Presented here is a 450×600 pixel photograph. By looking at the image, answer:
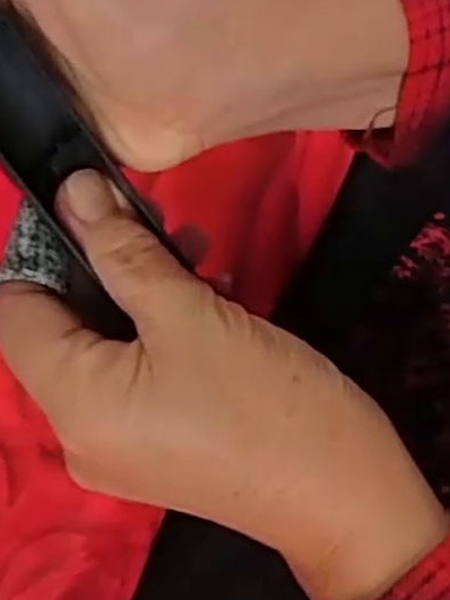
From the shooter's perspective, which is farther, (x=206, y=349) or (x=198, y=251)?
(x=198, y=251)

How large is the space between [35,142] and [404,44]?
0.108m

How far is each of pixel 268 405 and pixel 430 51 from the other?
4.44 inches

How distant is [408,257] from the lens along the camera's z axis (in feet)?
1.290

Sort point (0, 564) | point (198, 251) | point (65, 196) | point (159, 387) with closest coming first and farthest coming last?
point (159, 387), point (65, 196), point (198, 251), point (0, 564)

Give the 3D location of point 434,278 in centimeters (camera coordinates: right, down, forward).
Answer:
(9.6, -1.0, 38.4)

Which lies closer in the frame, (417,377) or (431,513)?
(431,513)

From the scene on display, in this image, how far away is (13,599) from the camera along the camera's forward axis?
0.321 meters

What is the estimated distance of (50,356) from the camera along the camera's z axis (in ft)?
0.751

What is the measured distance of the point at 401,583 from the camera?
0.735 ft

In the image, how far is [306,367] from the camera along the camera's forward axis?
22.8 centimetres

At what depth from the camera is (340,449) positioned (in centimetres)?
22.6

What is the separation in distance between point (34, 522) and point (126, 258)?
142 millimetres

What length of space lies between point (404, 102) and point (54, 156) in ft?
0.353

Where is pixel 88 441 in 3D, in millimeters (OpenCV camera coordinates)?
(-35, 37, 224)

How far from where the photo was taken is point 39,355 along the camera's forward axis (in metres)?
0.230

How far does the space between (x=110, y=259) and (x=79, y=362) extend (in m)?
0.031

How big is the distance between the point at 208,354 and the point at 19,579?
0.499 ft

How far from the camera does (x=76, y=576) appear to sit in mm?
330

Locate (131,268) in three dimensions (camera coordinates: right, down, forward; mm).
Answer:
(-25, -9, 235)

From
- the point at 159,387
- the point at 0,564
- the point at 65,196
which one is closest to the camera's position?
the point at 159,387

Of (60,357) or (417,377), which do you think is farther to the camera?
(417,377)

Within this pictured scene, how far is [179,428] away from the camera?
0.222 m
